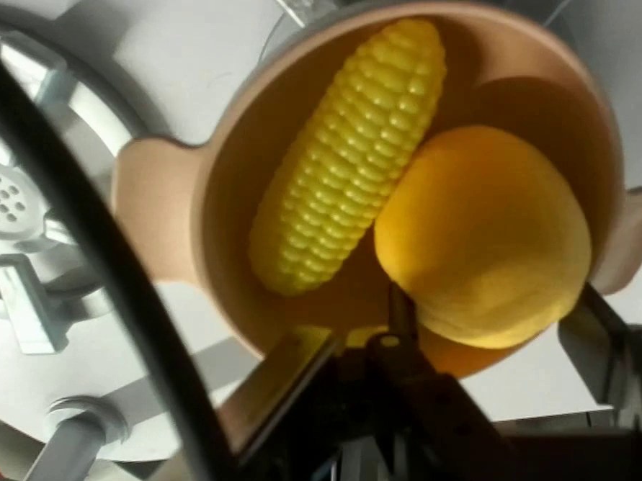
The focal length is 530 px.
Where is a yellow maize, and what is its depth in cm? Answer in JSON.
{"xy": [357, 141], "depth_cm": 14.9}
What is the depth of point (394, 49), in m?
0.135
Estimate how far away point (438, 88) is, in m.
0.145
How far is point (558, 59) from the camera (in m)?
0.126
